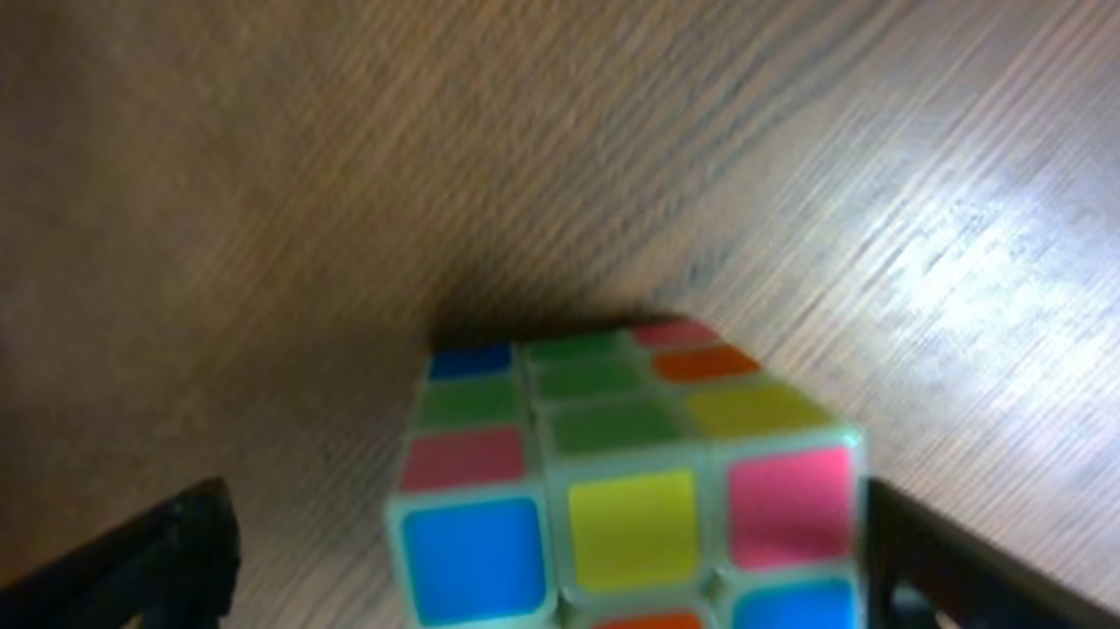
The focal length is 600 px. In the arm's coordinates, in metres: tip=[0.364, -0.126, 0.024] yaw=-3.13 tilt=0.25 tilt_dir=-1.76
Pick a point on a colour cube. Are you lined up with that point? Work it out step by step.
Colour cube: pixel (628, 483)
Going straight down, the gripper lands at: (524, 513)
Error right in the image: about 0.010 m
Error up in the image: about 0.018 m
Image right, in the arm's axes = (cos(yaw), sin(yaw)) = (cos(-3.13), sin(-3.13)) = (-1.000, -0.012)
Image up, in the arm's axes = (-sin(yaw), cos(yaw)) = (0.012, -1.000)
Move = error right * image right + error up * image up = 0.010 * (-1.000, -0.012) + 0.018 * (0.012, -1.000) = (-0.010, -0.018) m
Target = tip + move = (0.364, -0.126) + (-0.010, -0.018) = (0.354, -0.144) m
Length of the move = sqrt((-0.010)^2 + (-0.018)^2) = 0.021 m
Lined up (within 0.02 m)? 0.021 >= 0.02, so no
